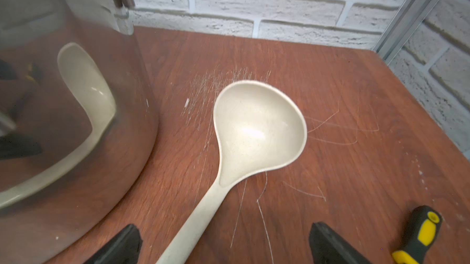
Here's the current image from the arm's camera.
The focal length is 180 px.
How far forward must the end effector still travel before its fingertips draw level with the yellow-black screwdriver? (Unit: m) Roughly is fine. 0.04 metres or so.
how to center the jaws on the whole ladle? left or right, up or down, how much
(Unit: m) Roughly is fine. That's 0.03 metres to the right and 0.01 metres up.
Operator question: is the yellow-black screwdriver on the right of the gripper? Yep
